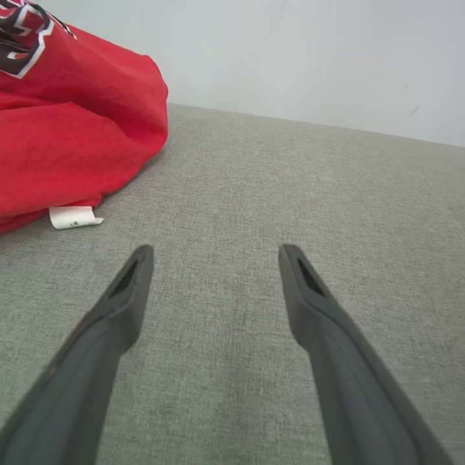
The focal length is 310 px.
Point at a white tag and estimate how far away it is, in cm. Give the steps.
Position in the image: (73, 217)
Edges: (49, 219), (94, 215)
Span in pixels = sqrt((94 - 49)^2 + (219 - 215)^2) = 45 px
Actual span: about 2.7 cm
Distance from the camera = focal length * actual span / span in pixels = 310 * 2.7 / 45 = 18.6 cm
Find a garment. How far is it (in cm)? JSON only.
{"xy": [13, 122], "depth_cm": 17.3}
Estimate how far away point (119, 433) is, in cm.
12.9
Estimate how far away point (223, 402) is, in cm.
13.9
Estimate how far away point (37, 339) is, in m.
0.150
